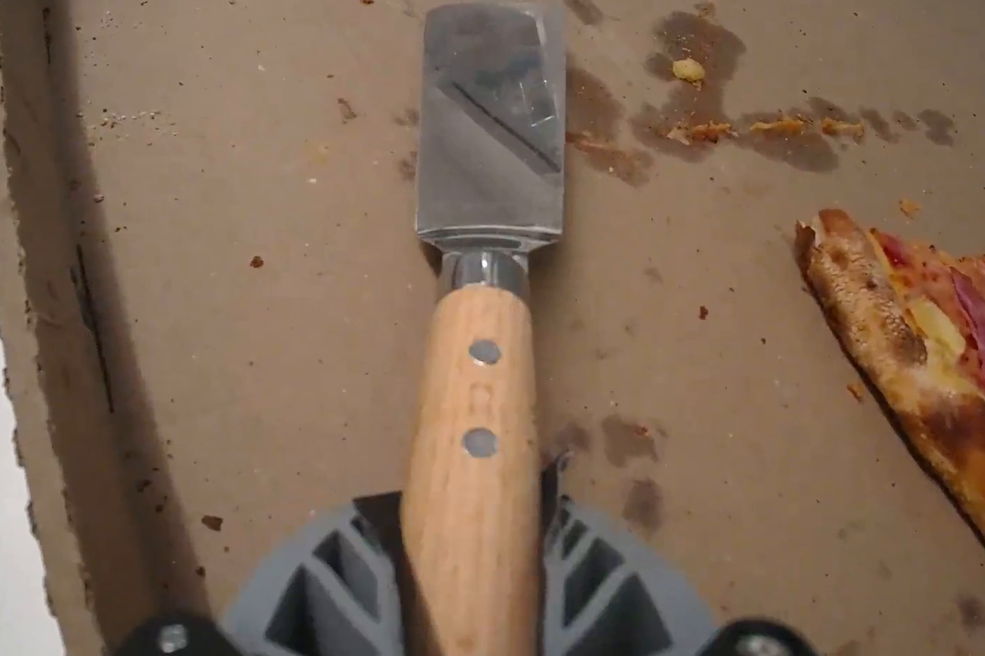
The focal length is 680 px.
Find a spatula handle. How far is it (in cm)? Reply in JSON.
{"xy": [471, 511], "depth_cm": 9.9}
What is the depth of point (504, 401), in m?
0.12
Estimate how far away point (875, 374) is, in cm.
19.5
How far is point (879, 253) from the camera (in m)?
0.22
